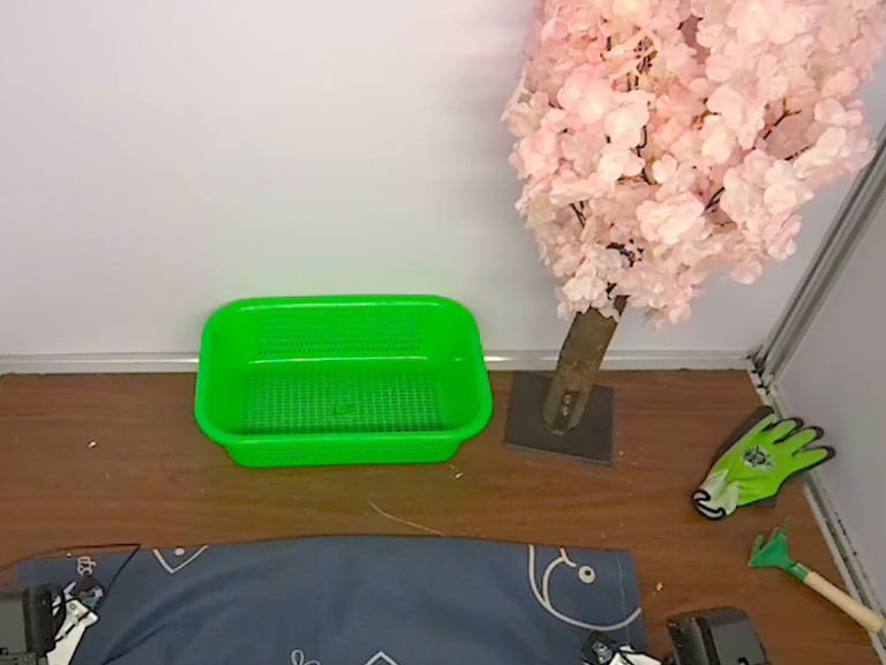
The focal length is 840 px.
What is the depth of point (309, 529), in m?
1.062
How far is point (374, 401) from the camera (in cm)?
118.4
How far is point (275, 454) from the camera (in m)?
1.136
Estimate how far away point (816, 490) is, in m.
1.134
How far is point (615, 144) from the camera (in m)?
0.728
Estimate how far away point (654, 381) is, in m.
1.214
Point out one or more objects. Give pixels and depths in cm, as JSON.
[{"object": "green plastic basket", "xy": [301, 380], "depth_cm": 121.1}, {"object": "pink artificial blossom tree", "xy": [706, 36], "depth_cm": 66.1}, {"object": "green work glove", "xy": [776, 449], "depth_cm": 110.9}]
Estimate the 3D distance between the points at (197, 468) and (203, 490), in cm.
3.5
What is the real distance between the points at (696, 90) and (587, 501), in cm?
53.0
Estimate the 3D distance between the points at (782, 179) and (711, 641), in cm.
37.5
